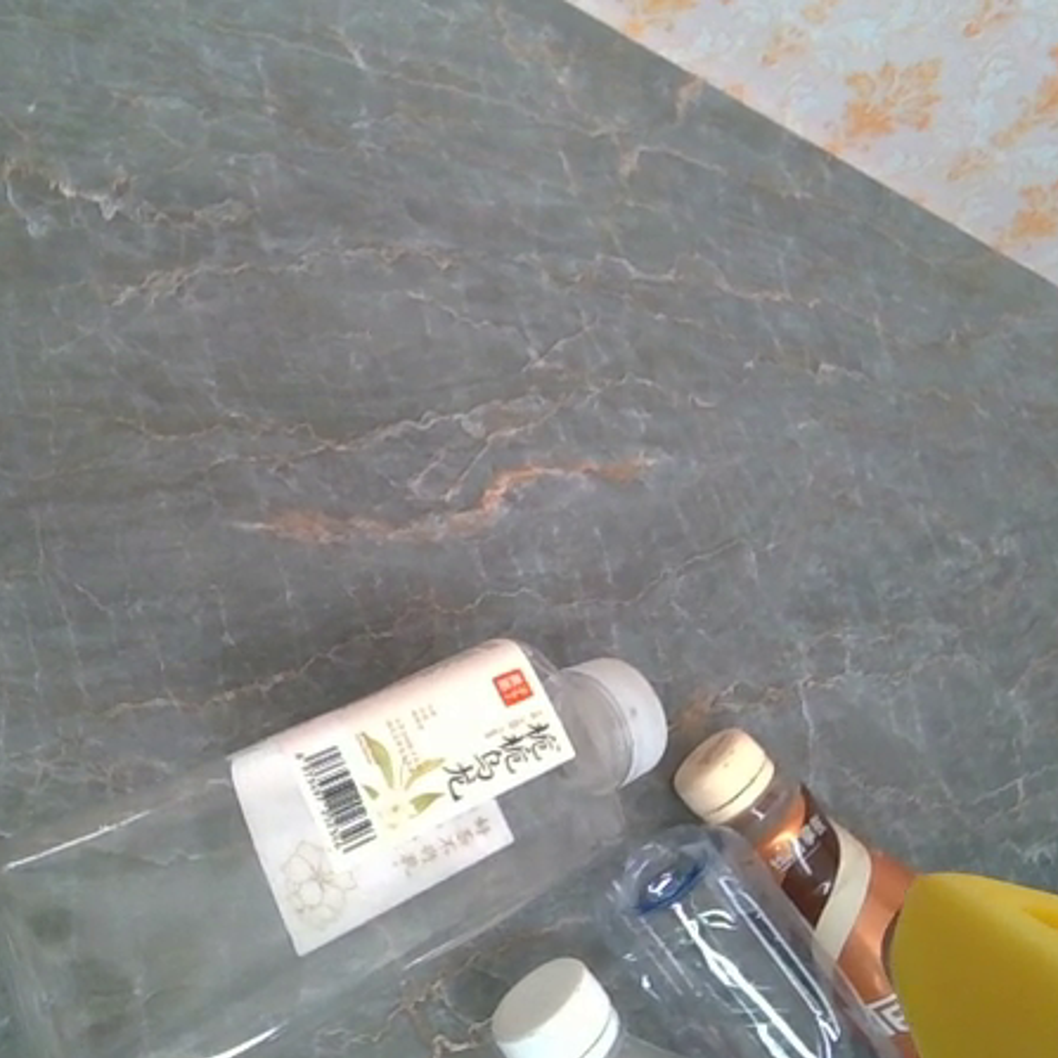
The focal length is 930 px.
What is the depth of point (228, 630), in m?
0.28
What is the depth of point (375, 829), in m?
0.23
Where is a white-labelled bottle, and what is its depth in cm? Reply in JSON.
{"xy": [197, 917], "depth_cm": 20.7}
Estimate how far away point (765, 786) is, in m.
0.31
